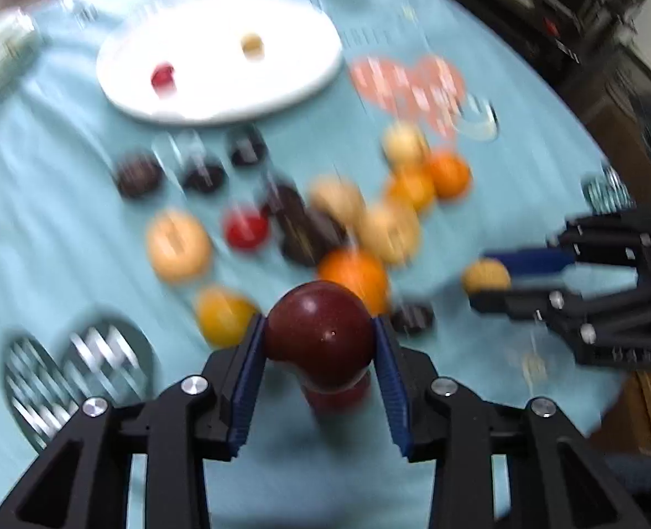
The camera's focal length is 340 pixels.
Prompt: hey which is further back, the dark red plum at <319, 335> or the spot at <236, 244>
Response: Comparing the spot at <236, 244> and the dark red plum at <319, 335>, the more distant object is the spot at <236, 244>.

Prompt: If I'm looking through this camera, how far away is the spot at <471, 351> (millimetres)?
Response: In camera coordinates, the spot at <471, 351> has a depth of 223 millimeters.

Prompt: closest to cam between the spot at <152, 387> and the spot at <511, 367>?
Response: Of the two, the spot at <152, 387> and the spot at <511, 367>, the one nearest the camera is the spot at <152, 387>.

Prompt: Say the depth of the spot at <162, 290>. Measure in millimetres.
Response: The depth of the spot at <162, 290> is 209 millimeters.

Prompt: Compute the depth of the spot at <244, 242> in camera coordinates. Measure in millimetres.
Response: Relative to the camera, the spot at <244, 242> sits at a depth of 216 millimeters.

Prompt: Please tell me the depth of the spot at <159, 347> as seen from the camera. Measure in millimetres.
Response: In camera coordinates, the spot at <159, 347> has a depth of 195 millimeters.

